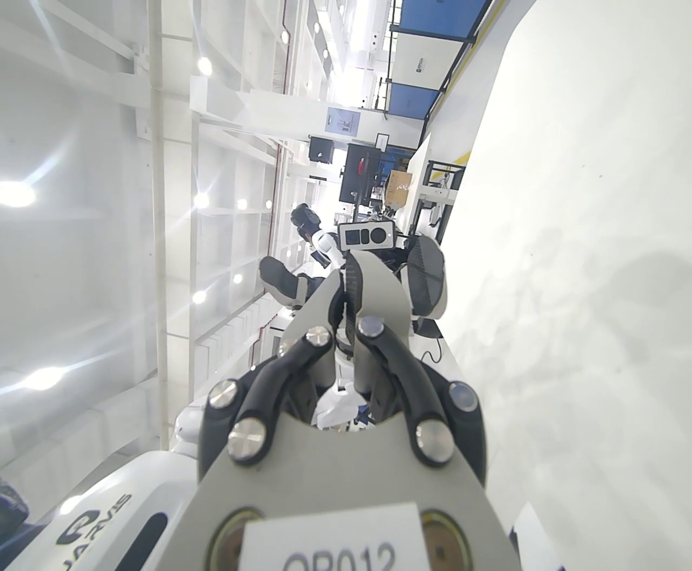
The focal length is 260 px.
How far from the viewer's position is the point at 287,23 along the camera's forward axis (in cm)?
513.8

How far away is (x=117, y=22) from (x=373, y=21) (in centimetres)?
433.3

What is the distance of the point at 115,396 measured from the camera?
4.137m

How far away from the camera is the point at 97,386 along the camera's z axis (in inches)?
150.63

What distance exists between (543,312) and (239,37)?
21.296 feet

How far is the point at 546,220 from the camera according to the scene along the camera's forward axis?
0.869ft

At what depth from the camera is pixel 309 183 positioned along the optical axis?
605.8cm

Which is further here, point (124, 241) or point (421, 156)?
point (124, 241)

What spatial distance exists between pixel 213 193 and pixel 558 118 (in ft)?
18.738

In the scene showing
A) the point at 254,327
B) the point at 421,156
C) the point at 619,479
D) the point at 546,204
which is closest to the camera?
the point at 619,479

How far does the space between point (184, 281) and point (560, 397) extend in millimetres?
5259

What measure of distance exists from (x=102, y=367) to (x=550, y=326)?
573.2 cm

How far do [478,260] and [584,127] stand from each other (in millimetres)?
204

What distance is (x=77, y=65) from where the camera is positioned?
2.828 m

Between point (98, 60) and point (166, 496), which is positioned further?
point (98, 60)

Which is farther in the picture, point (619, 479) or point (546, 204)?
point (546, 204)

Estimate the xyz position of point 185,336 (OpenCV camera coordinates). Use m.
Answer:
(-3.098, 1.191, 4.502)

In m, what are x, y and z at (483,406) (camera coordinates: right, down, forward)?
(0.163, 0.164, 0.297)

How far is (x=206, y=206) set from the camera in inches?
184.13

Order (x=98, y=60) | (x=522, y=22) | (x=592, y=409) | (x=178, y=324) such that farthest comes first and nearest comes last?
(x=178, y=324), (x=98, y=60), (x=522, y=22), (x=592, y=409)

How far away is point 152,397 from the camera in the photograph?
460.8 centimetres

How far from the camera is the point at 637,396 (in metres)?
0.149

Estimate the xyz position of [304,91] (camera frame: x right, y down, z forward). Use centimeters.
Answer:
(-106.6, -419.1, 556.5)
